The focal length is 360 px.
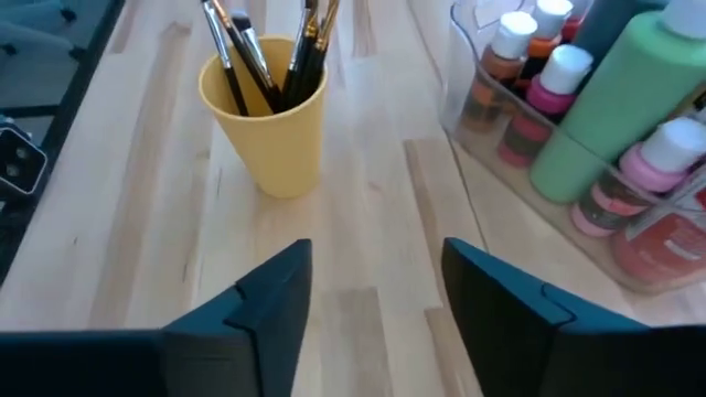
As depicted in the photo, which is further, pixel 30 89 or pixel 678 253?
pixel 30 89

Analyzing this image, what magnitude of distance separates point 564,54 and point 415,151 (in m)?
0.135

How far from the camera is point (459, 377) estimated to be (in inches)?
9.03

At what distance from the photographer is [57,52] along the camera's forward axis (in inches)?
64.18

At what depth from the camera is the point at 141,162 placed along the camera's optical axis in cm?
32.5

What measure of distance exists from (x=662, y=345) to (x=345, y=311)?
223 millimetres

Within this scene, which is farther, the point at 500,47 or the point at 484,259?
the point at 500,47

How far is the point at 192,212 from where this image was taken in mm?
297

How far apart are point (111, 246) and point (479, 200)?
0.298m

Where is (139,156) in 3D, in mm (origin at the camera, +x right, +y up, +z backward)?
(-195, 38, -329)

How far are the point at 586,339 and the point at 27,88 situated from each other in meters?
2.076

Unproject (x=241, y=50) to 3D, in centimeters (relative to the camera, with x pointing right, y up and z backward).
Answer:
(-7.5, 9.9, -24.2)

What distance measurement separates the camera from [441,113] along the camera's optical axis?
342mm

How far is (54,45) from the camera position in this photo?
5.330ft

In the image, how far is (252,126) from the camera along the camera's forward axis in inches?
8.34

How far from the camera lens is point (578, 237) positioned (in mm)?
278

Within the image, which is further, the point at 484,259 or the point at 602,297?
the point at 602,297
